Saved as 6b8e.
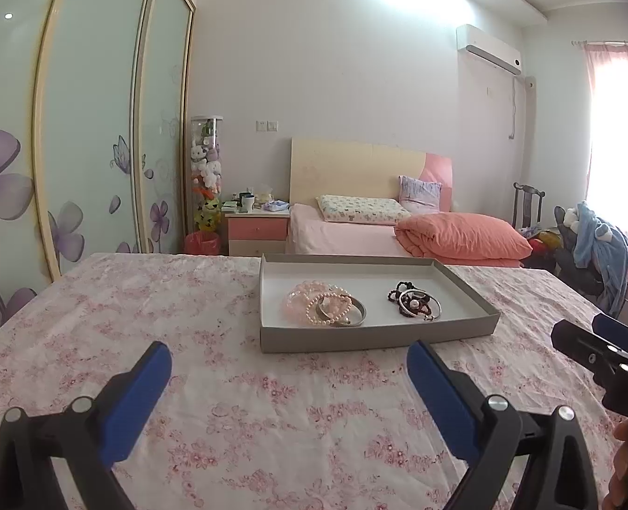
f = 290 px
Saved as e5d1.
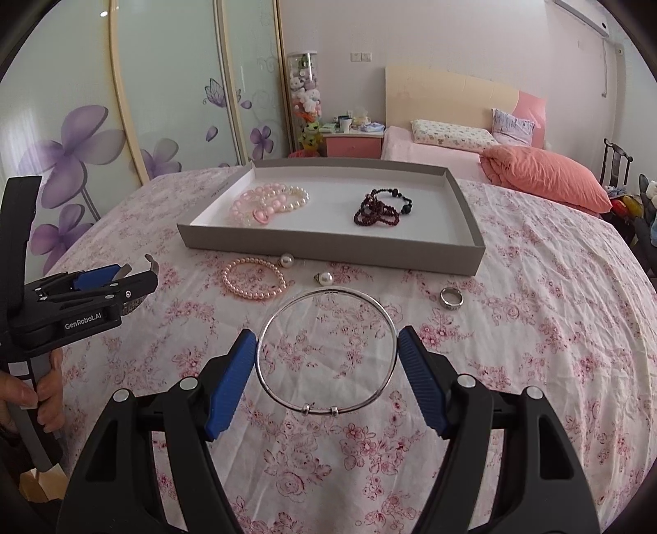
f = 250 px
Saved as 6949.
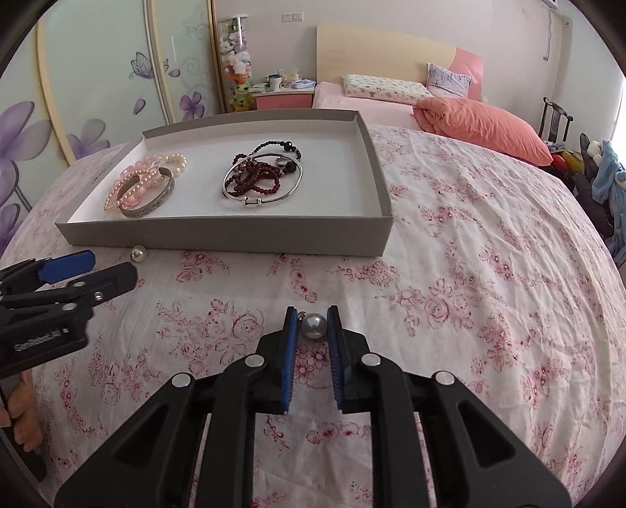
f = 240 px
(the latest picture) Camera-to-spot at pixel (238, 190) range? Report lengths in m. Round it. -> 0.2 meters
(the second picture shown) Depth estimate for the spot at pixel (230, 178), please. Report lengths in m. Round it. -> 0.4 meters
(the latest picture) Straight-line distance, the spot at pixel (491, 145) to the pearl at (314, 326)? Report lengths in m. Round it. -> 1.2 meters
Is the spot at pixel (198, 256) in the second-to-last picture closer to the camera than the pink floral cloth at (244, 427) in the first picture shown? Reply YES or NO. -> NO
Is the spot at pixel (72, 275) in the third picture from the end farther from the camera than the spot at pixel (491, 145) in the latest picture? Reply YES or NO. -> NO
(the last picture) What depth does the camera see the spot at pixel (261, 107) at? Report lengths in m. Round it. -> 1.6 meters
